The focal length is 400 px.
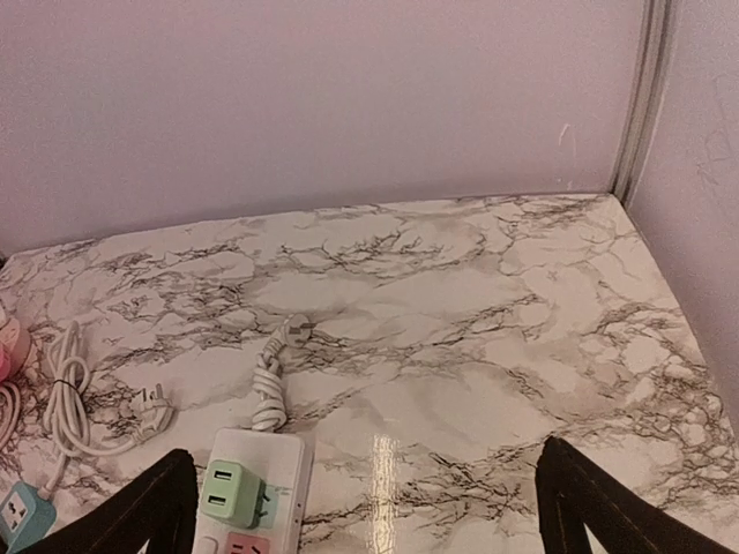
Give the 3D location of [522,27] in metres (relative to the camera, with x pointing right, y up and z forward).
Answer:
(0.183, 0.278, 0.365)

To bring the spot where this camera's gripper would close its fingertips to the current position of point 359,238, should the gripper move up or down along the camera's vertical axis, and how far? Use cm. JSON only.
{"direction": "up", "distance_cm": 9.5}

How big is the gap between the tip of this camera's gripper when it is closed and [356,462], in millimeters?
230

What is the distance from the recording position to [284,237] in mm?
508

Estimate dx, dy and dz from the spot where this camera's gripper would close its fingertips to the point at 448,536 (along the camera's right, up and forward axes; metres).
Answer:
(0.065, -0.143, 0.154)

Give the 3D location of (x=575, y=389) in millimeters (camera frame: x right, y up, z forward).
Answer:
(194, -104, 312)

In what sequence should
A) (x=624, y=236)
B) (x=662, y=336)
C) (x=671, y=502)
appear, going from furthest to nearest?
(x=624, y=236)
(x=662, y=336)
(x=671, y=502)

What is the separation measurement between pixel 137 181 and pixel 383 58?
39.3cm

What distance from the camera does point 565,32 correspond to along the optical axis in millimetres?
362

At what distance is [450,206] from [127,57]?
462 mm

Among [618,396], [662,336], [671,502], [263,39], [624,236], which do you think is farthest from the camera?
[624,236]

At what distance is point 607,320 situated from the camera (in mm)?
355

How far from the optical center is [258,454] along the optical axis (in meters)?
0.283

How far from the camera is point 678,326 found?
333 millimetres

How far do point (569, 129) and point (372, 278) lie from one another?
32.9 centimetres

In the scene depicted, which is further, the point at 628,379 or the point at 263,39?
the point at 263,39

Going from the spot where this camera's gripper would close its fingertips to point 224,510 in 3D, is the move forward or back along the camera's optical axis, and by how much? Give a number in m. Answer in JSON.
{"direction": "forward", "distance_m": 0.119}

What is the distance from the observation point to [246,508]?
22.9 cm

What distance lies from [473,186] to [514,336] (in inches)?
9.68

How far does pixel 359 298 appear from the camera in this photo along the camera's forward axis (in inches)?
16.59

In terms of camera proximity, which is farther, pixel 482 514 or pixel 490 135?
pixel 490 135

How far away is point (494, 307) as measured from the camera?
38.9 cm

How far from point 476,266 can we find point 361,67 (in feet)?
0.854

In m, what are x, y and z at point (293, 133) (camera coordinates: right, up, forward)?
(-0.083, 0.177, 0.476)

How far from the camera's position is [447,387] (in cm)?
33.7

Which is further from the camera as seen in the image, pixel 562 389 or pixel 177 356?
pixel 177 356

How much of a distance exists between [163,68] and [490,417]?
1.708ft
